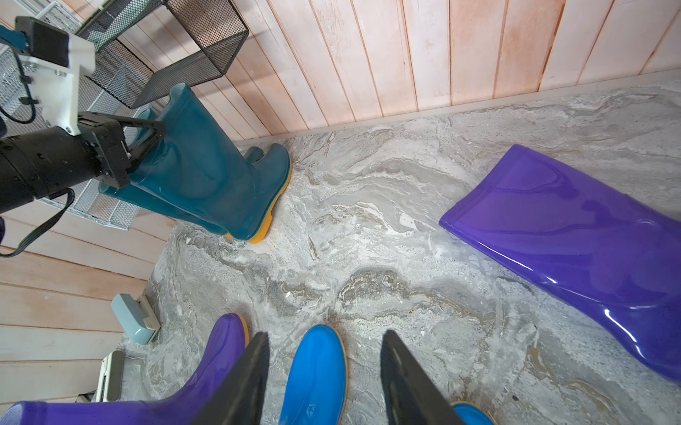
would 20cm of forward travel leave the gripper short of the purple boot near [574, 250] No
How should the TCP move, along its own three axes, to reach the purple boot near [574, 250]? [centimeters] Right 27.6cm, down 6.9cm and forward 15.8cm
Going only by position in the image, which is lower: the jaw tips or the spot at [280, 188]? The jaw tips
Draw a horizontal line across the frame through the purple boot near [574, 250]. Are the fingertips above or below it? Below
